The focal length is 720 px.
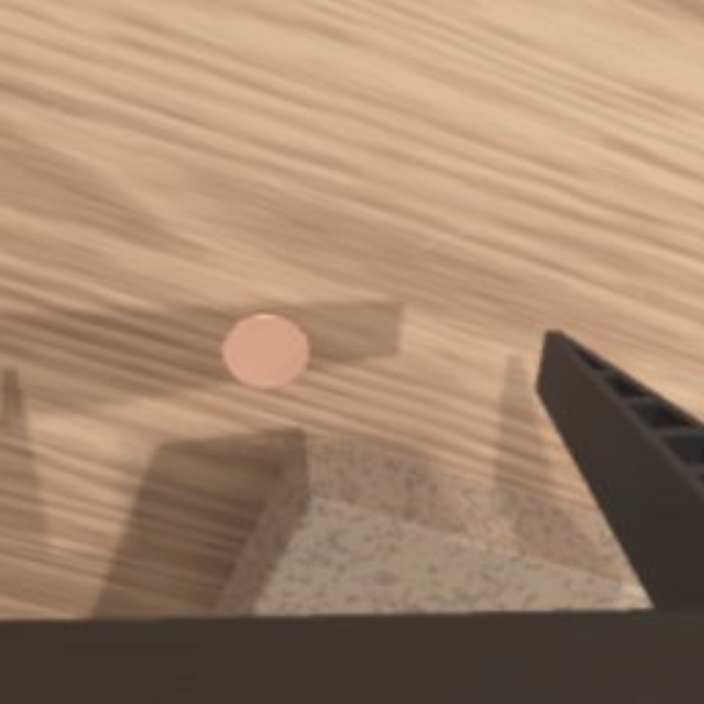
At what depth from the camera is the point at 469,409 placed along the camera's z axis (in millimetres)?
173

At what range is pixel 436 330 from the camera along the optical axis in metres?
0.161

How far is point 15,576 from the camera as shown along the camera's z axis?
18.8 centimetres

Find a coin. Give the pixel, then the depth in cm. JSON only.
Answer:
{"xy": [267, 349], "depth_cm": 15.6}

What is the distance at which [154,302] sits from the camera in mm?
149

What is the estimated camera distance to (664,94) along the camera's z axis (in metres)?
0.139

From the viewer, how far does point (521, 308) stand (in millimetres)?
160
